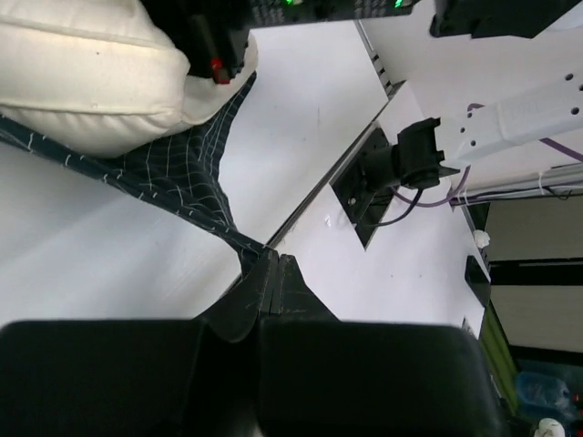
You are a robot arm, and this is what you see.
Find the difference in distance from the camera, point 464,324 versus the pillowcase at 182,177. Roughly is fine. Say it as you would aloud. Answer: Five hundred thirty-five millimetres
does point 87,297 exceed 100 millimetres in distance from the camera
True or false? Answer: True
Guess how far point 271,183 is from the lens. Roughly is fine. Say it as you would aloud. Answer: Four hundred forty-eight millimetres
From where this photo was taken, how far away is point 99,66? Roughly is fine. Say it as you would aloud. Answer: One hundred eighty millimetres
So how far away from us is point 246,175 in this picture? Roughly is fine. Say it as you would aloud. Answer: Four hundred twenty-one millimetres
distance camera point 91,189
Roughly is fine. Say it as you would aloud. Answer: Two hundred ninety-eight millimetres
